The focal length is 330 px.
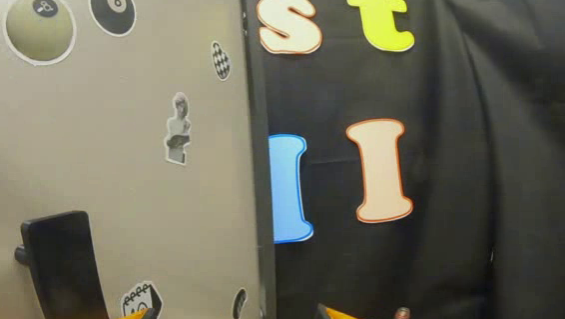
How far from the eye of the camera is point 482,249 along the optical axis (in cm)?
77.9

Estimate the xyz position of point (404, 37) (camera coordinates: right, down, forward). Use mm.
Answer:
(380, -427, 888)

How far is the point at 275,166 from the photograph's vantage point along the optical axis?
2.723 feet

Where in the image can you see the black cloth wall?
(551, 162)

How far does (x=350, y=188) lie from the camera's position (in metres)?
0.85

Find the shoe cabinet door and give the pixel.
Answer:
[92,142]

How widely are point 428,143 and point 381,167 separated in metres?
0.17

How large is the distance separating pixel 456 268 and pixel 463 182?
276mm

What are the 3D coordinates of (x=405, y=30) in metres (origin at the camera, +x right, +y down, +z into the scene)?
(0.389, -0.457, 0.890)

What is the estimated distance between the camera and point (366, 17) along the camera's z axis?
887 millimetres

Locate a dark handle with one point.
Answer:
(62,272)

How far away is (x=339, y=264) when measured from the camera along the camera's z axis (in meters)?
0.83

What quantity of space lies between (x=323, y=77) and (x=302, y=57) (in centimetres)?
8.5

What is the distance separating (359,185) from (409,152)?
181 millimetres

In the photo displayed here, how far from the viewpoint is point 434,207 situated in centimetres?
83.6

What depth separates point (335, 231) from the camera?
835 millimetres

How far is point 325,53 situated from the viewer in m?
0.87
